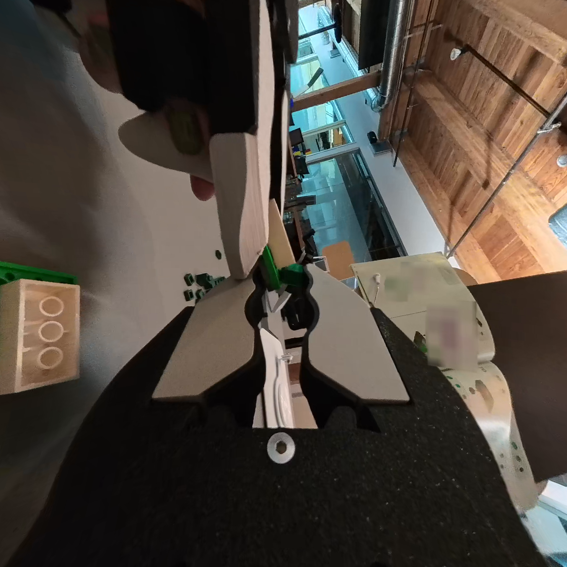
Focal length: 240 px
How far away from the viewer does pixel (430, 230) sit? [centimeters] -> Maybe 420.7 centimeters.
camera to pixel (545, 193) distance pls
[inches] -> Approximately 104.0 inches.
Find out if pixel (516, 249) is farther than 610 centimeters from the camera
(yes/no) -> No
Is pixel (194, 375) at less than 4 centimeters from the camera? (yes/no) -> No
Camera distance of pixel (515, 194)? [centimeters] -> About 273.0 centimeters from the camera.
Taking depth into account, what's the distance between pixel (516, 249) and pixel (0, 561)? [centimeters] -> It comes to 446.4 centimeters.
